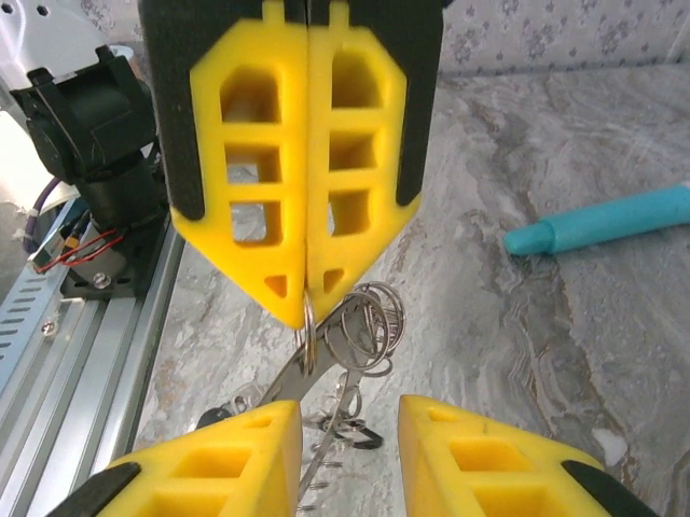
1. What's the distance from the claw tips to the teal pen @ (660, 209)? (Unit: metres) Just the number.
0.379
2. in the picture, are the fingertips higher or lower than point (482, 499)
higher
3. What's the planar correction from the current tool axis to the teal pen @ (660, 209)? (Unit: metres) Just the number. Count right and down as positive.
[0.266, 0.041]
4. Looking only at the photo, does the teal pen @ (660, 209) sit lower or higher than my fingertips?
higher
